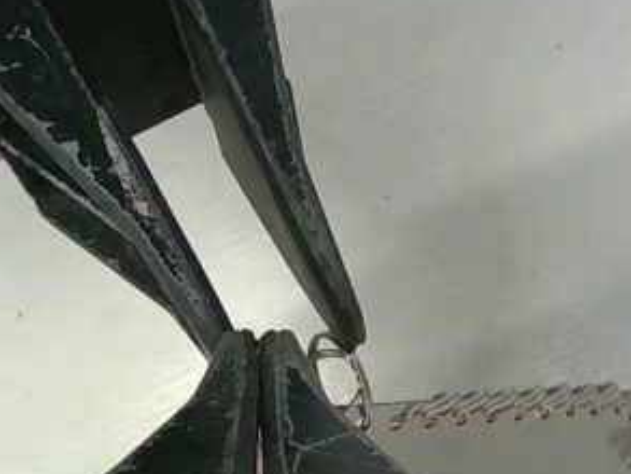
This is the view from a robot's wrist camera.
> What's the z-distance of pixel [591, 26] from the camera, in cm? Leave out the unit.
30.2
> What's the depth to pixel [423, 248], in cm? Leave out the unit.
29.4
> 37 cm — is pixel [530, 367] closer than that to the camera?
Yes.
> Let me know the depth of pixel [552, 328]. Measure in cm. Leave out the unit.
27.1
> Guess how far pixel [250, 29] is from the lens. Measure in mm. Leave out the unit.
152
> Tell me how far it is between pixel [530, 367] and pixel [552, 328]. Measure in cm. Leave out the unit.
1.4
